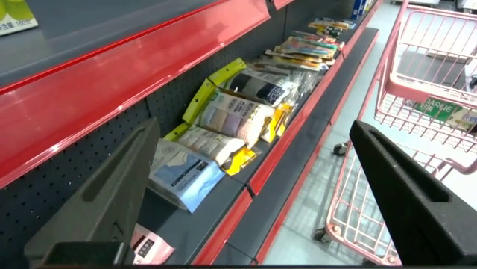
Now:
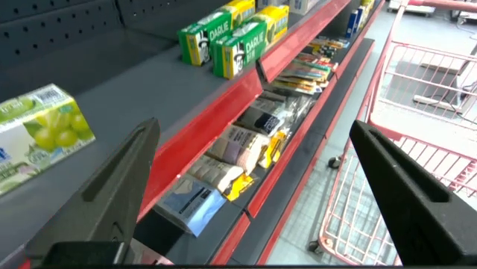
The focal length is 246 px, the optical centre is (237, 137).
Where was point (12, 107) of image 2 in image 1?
out of view
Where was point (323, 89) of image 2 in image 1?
[329, 67]
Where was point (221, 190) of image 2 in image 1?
[220, 163]
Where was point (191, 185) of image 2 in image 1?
[186, 157]
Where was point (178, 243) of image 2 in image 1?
[171, 219]
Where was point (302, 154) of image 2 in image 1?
[307, 139]
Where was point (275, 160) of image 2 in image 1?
[279, 134]
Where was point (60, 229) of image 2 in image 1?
on the gripper
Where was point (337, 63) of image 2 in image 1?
[343, 43]
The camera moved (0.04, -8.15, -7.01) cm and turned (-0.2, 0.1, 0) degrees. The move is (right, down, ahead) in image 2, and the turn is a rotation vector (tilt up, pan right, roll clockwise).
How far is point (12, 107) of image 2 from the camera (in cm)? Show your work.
Same point in image 1: out of view, so can't triangulate
Depth ≈ 19.5 cm
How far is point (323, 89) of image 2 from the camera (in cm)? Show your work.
Same point in image 1: (329, 67)
Lens distortion: small
Corrected for the turn = (329, 67) rotated by (0.2, -0.1, 0) degrees = (329, 66)
Disparity in y = 66 − 89 = -23 px
Pixels from centre = 66 − 137 = -71 px
Depth = (focal length × move down − pixels from centre × move ahead) ÷ disparity = (246 × (-8.15) − (-71) × (-7.01)) ÷ (-23) = (-2004.9 − 497.71) ÷ (-23) = -2502.61 ÷ (-23) = 108.8 cm
